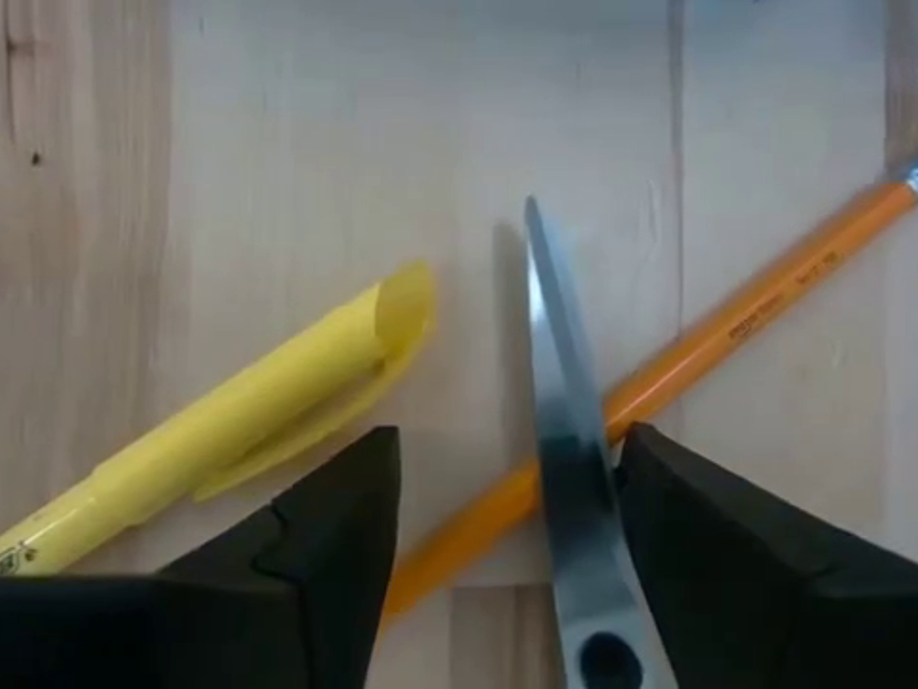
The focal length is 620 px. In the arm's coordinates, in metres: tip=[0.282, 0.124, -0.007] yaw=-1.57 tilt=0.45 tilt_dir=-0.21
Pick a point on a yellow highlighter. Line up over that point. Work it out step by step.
Yellow highlighter: pixel (218, 450)
Spot straight below the gripper: (509, 452)
Error right in the image ~ -0.048 m
Error up in the image ~ 0.002 m
Image right, in the arm's axes = (cos(yaw), sin(yaw)) = (cos(-1.57), sin(-1.57)) = (0.001, -1.000)
Image up, in the arm's axes = (-sin(yaw), cos(yaw)) = (1.000, 0.001)
Move = error right * image right + error up * image up = -0.048 * (0.001, -1.000) + 0.002 * (1.000, 0.001) = (0.002, 0.048) m
New position = tip + move = (0.282, 0.124) + (0.002, 0.048) = (0.284, 0.172) m
Length of the move = sqrt(0.002**2 + 0.048**2) = 0.048 m
Lined up to begin with (within 0.02 m)? 0.048 >= 0.02, so no
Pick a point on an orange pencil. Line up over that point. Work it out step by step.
Orange pencil: pixel (752, 309)
Spot straight below the gripper: (509, 452)
Error right in the image ~ 0.046 m
Error up in the image ~ 0.027 m
Image right, in the arm's axes = (cos(yaw), sin(yaw)) = (cos(-1.57), sin(-1.57)) = (0.001, -1.000)
Image up, in the arm's axes = (-sin(yaw), cos(yaw)) = (1.000, 0.001)
Move = error right * image right + error up * image up = 0.046 * (0.001, -1.000) + 0.027 * (1.000, 0.001) = (0.027, -0.046) m
New position = tip + move = (0.282, 0.124) + (0.027, -0.046) = (0.309, 0.078) m
Length of the move = sqrt(0.027**2 + (-0.046)**2) = 0.053 m
Lined up to begin with (within 0.02 m)? 0.053 >= 0.02, so no
